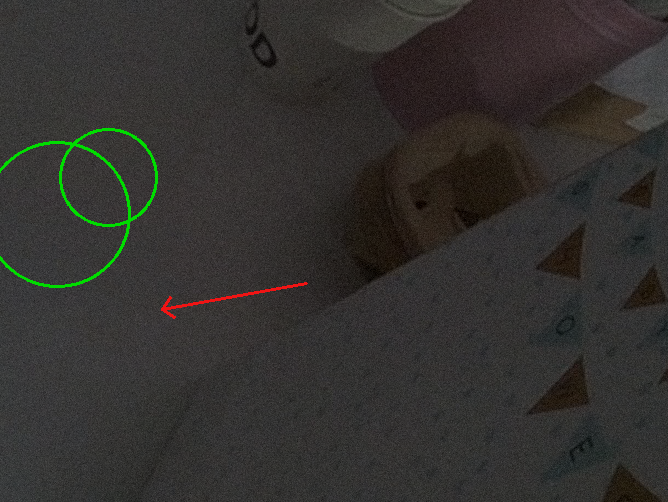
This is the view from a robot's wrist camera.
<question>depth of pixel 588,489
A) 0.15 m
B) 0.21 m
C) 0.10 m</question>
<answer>A</answer>
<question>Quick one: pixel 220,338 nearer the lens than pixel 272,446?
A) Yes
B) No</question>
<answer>B</answer>
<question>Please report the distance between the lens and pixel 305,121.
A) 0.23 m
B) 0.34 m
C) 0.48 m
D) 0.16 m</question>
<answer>C</answer>
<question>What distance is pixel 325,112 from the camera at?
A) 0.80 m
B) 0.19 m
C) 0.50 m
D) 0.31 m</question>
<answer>C</answer>
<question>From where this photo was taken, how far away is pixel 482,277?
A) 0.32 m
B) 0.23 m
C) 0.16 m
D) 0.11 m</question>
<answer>B</answer>
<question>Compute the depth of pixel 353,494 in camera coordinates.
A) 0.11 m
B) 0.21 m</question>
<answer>B</answer>
